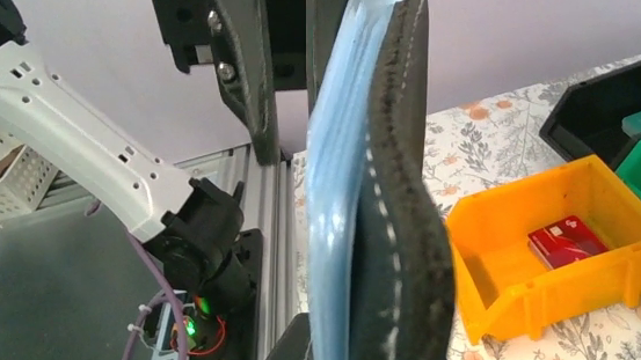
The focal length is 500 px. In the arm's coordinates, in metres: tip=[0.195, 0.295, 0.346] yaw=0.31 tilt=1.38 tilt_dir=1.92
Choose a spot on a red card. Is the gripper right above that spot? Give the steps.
Red card: pixel (566, 243)
Spot straight below the gripper: (362, 338)
Error right in the picture ~ 0.129 m
Error up in the picture ~ 0.284 m
Picture right, in the arm's axes = (cos(yaw), sin(yaw)) = (cos(0.31), sin(0.31)) = (0.952, 0.305)
Picture up, in the arm's axes = (-sin(yaw), cos(yaw)) = (-0.305, 0.952)
Move = error right * picture right + error up * picture up = 0.129 * (0.952, 0.305) + 0.284 * (-0.305, 0.952) = (0.036, 0.310) m
Target = tip + move = (0.195, 0.295) + (0.036, 0.310) = (0.231, 0.605) m
Distance to move = sqrt(0.036**2 + 0.310**2) = 0.312 m
Lined up (within 0.02 m)? 0.312 >= 0.02, so no
